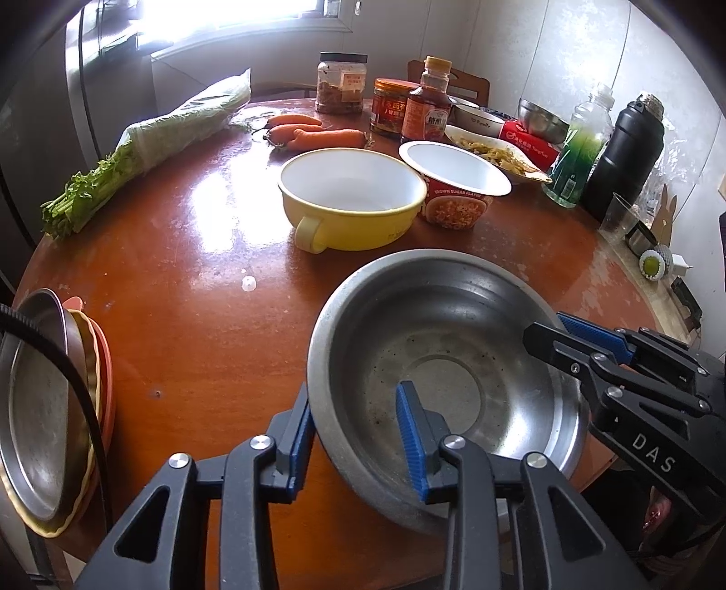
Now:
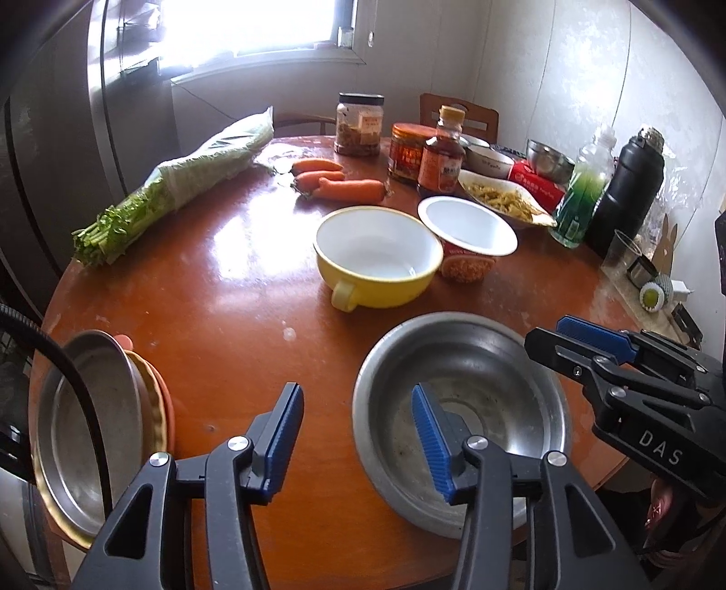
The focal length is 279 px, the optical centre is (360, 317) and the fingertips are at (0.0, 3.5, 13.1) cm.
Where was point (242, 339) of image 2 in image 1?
[198, 292]
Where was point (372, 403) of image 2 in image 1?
[334, 353]
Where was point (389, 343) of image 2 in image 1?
[359, 279]
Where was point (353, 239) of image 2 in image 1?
[326, 180]
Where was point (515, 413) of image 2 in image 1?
[517, 373]
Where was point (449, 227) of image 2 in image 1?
[434, 167]
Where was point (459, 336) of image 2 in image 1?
[448, 279]
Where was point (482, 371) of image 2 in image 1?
[476, 321]
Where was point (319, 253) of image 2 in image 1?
[284, 191]
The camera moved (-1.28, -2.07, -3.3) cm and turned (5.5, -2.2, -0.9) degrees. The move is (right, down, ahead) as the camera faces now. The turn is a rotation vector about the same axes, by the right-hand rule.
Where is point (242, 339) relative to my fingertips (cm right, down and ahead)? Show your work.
Match in image 1: (198, 292)
Lens distortion: too large to triangulate
Depth by eye ≈ 21.1 cm
Right of the camera ≈ -9.6 cm
Down from the camera ≈ 1.8 cm
Offset = (right, down, depth) - fingertips = (-9.6, 1.8, 21.1) - (0.0, 3.5, 13.1) = (-9.6, -1.7, 8.0) cm
Between the fingers? no
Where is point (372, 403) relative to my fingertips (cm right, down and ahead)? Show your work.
Match in image 1: (334, 353)
Lens distortion: small
Corrected for the turn = (334, 353) rotated by (-5.5, 2.2, 0.9) degrees = (344, 380)
Shift in x = 344 - 372 = -28 px
Pixels from centre = 344 - 360 = -16 px
Depth = (focal length · move right - pixels from centre · move ahead) / shift = (279 · (-1.28) - (-16) · (-3.3)) / (-28) = (-357.12 - 52.8) / (-28) = -409.92 / (-28) = 14.6 cm
Right of the camera ≈ 0.7 cm
Down from the camera ≈ 4.7 cm
Offset = (right, down, depth) - fingertips = (0.7, 4.7, 14.6) - (0.0, 3.5, 13.1) = (0.7, 1.2, 1.5) cm
Between the fingers? maybe
